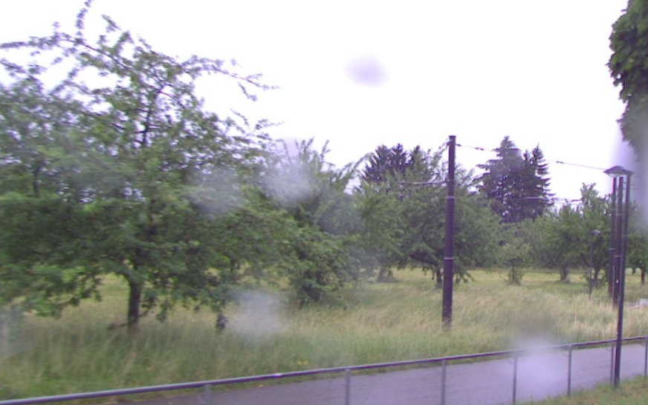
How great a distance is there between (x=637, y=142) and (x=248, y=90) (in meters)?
8.12

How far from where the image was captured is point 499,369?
15.7 m

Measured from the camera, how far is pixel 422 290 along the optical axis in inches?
1281

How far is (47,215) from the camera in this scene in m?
14.0

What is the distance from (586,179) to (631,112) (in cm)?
4761

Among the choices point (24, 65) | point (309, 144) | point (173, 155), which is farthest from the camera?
point (309, 144)

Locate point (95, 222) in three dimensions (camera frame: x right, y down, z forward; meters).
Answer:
(-4.16, 0.38, 14.57)

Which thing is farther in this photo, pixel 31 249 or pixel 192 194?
pixel 31 249

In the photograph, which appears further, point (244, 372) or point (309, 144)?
point (309, 144)

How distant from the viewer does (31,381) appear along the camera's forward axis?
10861 mm

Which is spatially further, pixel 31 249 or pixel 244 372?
pixel 31 249

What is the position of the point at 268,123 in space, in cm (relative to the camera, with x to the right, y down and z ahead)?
(-135, -197, 1975)

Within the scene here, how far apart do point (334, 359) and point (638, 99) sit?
7.76 meters

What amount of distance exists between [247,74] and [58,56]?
3.42m

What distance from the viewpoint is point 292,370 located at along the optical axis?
44.7 feet

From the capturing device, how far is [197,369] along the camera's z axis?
12.7 meters

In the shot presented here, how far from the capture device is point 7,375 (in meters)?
10.7

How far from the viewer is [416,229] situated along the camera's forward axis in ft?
121

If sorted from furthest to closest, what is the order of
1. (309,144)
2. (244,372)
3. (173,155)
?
1. (309,144)
2. (173,155)
3. (244,372)

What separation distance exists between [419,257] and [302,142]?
9.63 m

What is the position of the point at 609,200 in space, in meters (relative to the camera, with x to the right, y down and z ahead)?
(21.56, -0.19, 53.07)

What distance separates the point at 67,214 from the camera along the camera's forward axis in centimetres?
1463

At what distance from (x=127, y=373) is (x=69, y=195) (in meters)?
3.66
